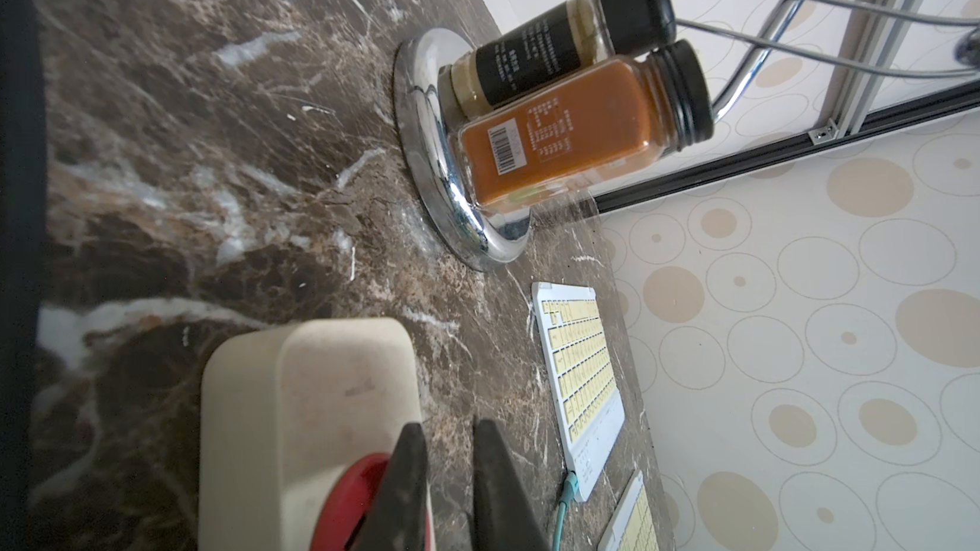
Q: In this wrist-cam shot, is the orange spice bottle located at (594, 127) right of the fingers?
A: yes
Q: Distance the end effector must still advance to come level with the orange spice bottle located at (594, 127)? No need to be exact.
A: 11 centimeters
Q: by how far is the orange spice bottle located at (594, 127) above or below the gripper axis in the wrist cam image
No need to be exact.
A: up by 4 centimeters
